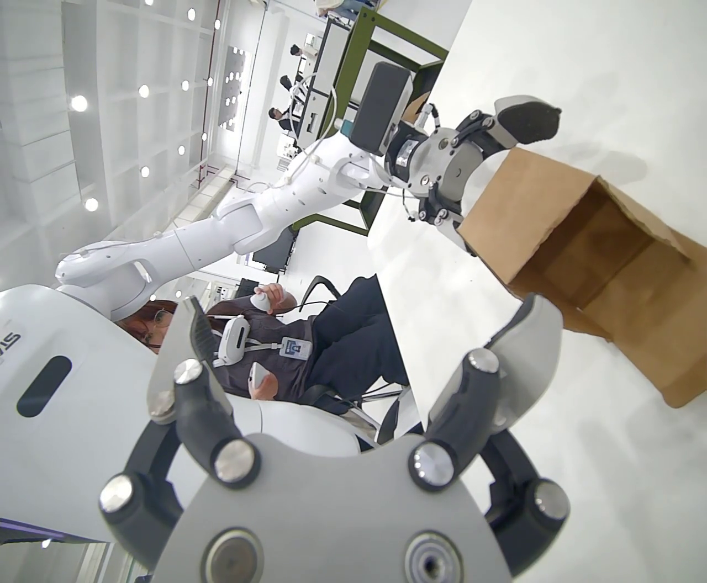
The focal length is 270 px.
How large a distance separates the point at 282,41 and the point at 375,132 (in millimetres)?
7398

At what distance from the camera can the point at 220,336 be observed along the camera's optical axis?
84.3 cm

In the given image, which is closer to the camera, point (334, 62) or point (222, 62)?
point (334, 62)

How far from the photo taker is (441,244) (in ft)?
1.327

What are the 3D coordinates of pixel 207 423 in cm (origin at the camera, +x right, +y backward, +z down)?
(-3.5, -6.5, 3.8)

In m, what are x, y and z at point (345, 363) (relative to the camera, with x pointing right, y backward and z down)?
(0.000, -0.807, 0.275)

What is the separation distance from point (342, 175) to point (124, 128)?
6.136m

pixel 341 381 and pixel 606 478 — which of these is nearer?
pixel 606 478

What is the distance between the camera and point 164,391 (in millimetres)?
76

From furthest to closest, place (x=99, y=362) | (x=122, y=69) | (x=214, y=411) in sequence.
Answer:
(x=122, y=69)
(x=99, y=362)
(x=214, y=411)

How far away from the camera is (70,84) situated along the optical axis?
3.484m

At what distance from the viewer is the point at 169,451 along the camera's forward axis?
70 mm

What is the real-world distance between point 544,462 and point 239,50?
8064mm

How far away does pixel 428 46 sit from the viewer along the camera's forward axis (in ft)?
2.322

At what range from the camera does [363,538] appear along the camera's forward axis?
0.047 metres

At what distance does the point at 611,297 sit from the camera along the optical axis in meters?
0.177

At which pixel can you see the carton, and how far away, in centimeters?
(585, 249), 18.7 centimeters

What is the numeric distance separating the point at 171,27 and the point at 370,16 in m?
6.512
